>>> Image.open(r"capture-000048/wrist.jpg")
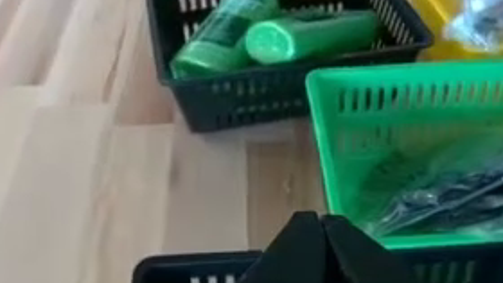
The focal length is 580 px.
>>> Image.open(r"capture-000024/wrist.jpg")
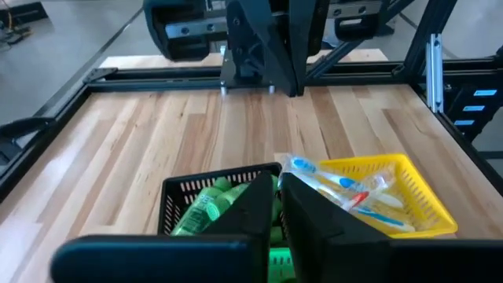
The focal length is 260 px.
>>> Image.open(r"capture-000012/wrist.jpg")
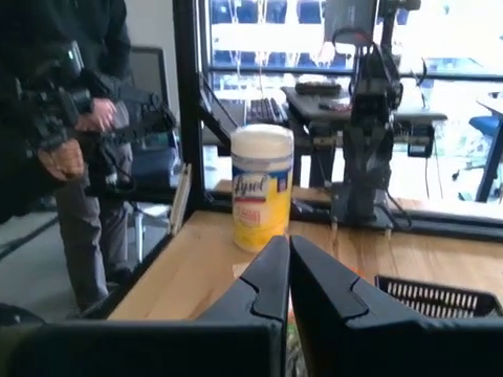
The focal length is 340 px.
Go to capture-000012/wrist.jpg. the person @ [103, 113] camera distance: 75.4cm
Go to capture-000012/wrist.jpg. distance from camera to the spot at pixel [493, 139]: 234.7cm
